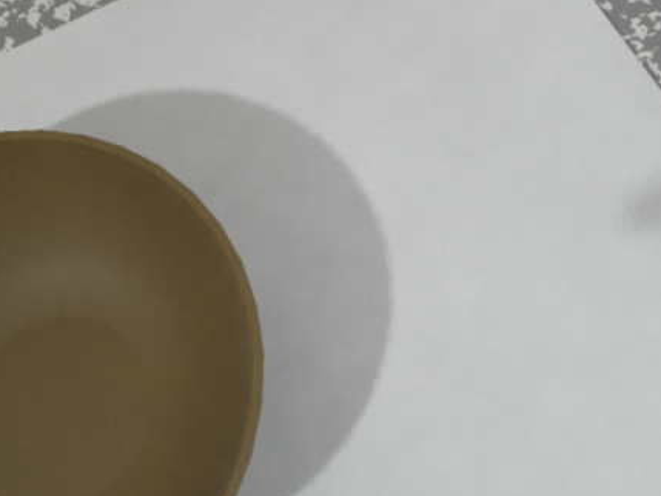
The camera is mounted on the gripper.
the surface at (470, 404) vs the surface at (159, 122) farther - The surface at (159, 122)
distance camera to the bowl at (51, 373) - 0.289 m
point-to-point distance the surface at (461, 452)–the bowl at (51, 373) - 0.140 m
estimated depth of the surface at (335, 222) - 0.299 m
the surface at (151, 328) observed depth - 0.289 m
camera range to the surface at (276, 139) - 0.313 m
